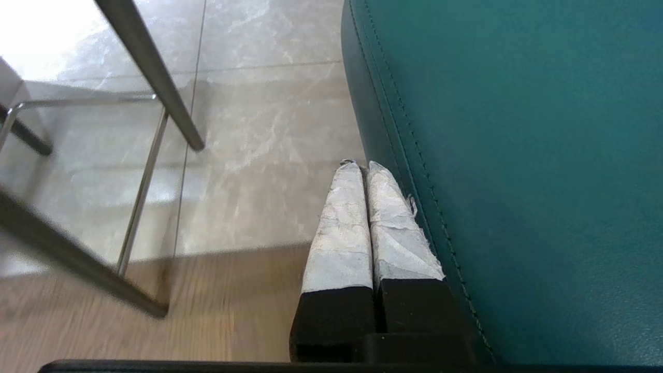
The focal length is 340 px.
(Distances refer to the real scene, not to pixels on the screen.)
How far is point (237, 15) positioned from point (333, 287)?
133.0cm

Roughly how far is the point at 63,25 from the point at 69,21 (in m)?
0.026

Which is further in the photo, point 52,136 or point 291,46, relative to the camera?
point 291,46

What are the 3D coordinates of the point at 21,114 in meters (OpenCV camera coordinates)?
(-0.844, -0.210, 0.904)

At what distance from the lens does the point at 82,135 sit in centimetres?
87.7

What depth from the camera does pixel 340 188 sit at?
116 millimetres

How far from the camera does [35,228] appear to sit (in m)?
0.358

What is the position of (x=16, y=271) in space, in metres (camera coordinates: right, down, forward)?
(-0.651, 0.163, 0.687)

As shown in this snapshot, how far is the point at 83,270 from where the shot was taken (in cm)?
43.4

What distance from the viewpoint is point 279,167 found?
2.795ft

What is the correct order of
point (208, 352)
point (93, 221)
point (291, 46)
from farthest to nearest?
point (291, 46)
point (93, 221)
point (208, 352)

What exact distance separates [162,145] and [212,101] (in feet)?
0.627

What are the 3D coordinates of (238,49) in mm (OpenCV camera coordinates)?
(-307, -462, 1091)

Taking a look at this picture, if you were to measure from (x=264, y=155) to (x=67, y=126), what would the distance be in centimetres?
54.2

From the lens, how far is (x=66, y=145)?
2.824 ft

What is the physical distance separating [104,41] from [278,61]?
580 millimetres

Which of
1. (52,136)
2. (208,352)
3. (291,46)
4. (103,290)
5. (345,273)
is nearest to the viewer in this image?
(345,273)

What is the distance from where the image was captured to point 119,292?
511mm

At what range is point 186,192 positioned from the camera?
80.3 centimetres

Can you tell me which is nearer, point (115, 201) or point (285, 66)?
point (115, 201)

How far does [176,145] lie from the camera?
875 millimetres

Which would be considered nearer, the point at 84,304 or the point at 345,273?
the point at 345,273

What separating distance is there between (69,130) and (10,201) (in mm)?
694
